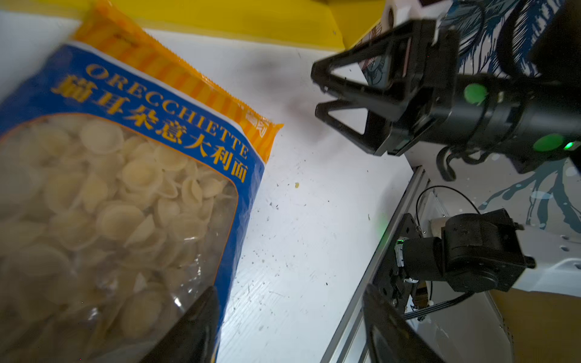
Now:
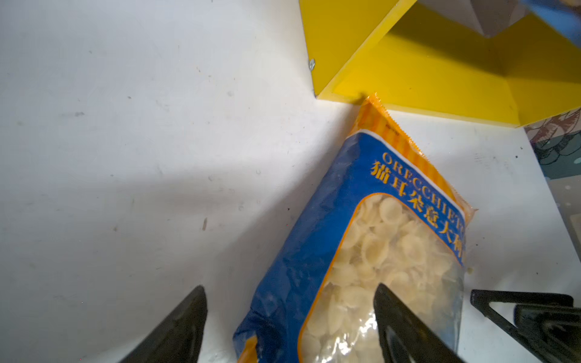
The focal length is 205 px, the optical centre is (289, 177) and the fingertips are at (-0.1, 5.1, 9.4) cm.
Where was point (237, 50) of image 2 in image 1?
out of view
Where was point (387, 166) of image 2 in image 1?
[91, 81]
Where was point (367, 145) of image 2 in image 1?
[62, 58]
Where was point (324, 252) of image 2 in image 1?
out of view
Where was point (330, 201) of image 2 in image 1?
out of view
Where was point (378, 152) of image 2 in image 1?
[80, 65]
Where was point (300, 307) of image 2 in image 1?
out of view
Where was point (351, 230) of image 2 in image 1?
out of view
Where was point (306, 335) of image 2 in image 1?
out of view
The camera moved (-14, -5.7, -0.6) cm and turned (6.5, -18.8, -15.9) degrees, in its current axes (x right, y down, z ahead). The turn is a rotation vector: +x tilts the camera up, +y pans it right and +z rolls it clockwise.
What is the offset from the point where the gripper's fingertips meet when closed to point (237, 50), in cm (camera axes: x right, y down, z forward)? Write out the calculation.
Same point in image 1: out of view, so can't triangulate
Depth ≈ 19.2 cm
Right of the camera ≈ -4.9 cm
Down from the camera ≈ -11.1 cm
Offset = (right, down, depth) - fingertips = (-4.9, -11.1, 19.2) - (-0.1, 5.1, 9.4) = (-4.8, -16.2, 9.8) cm
Between the fingers? no
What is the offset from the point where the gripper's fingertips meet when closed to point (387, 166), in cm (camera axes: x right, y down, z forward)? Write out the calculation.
Same point in image 1: (91, 81)
Lens distortion: small
Corrected for the turn = (91, 81) rotated by (-6.5, 18.8, 15.9) degrees = (219, 92)
Parallax in x = 219 - 387 = -168 px
Pixels from centre = 219 - 289 = -70 px
Depth = (focal length * move right - pixels from centre * move ahead) / parallax = (205 * (-14) - (-70) * (-0.6)) / (-168) = (-2870 - 42) / (-168) = -2912 / (-168) = 17.3 cm
Right of the camera = (x - centre x) * depth / focal length = (387 - 289) * 17.3 / 205 = 8.3 cm
Down from the camera = (y - centre y) * depth / focal length = (166 - 177) * 17.3 / 205 = -0.9 cm
Offset = (right, down, depth) - fingertips = (8.3, -0.9, 17.3) - (-0.1, 5.1, 9.4) = (8.4, -6.0, 7.9) cm
Between the fingers? no
